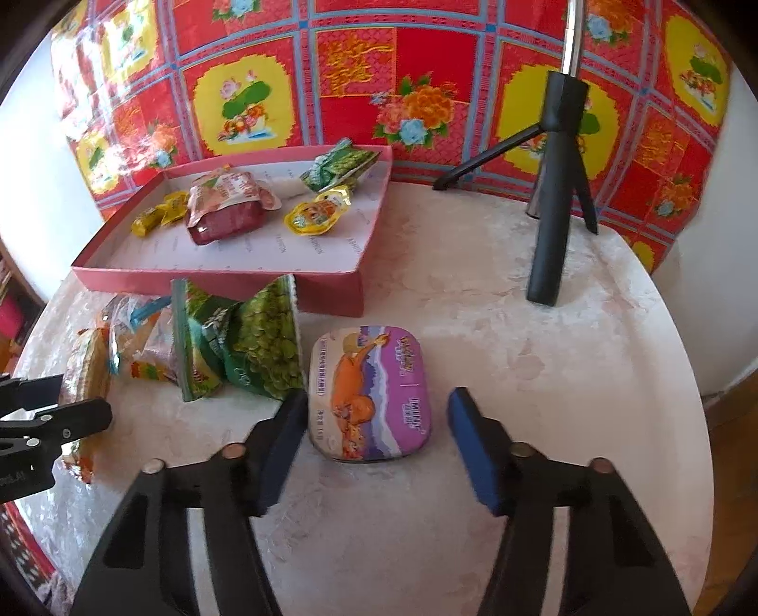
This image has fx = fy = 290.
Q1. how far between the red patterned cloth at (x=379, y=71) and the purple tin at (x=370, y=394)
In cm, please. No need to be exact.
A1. Around 24 centimetres

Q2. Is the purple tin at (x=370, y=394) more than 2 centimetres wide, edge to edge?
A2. Yes

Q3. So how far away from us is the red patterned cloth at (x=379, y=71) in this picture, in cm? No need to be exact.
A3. Around 17 centimetres

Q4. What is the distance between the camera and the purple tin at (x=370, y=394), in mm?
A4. Around 110 millimetres

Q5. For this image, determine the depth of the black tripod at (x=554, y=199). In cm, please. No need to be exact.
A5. Around 14 centimetres

